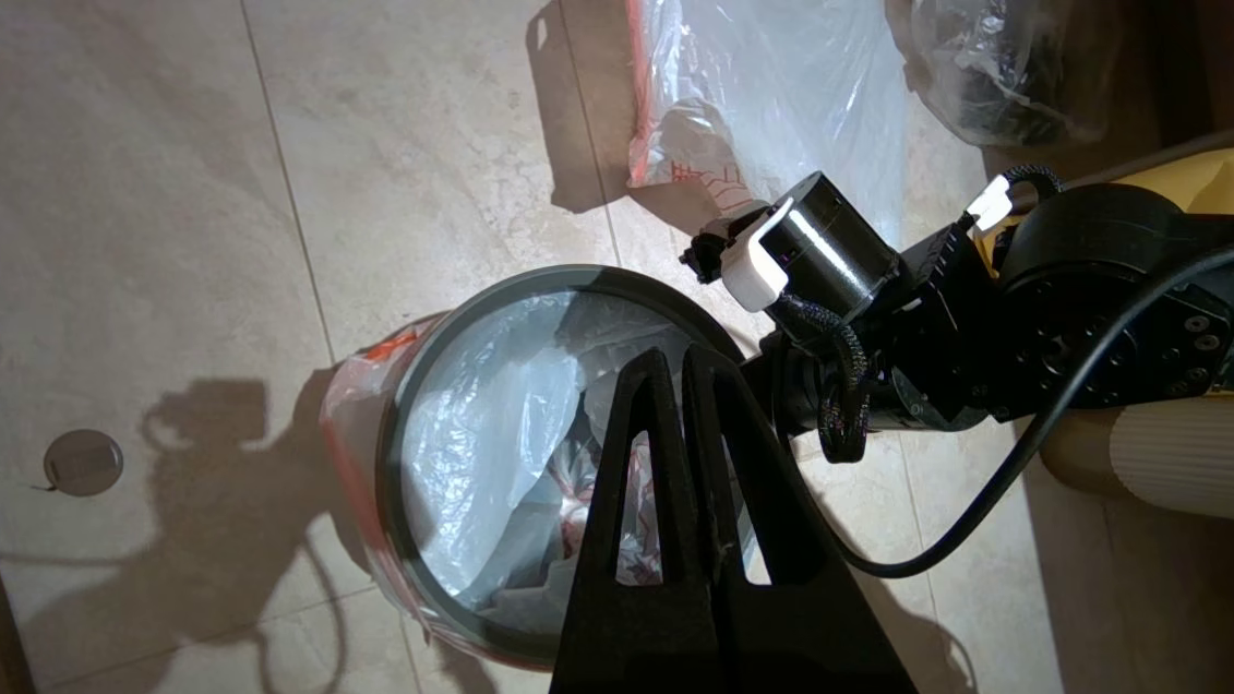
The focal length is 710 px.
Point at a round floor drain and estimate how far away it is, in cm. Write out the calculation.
Location: (85, 454)
Edge pixels: (83, 430), (83, 495)
Apparent size = 495 - 430 = 65 px
True size ~ 5.9 cm
Distance = focal length * true size / apparent size = 710 * 5.9 / 65 = 64.4 cm
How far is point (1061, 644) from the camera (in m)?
0.95
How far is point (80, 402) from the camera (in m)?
0.64
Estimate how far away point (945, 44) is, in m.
0.78
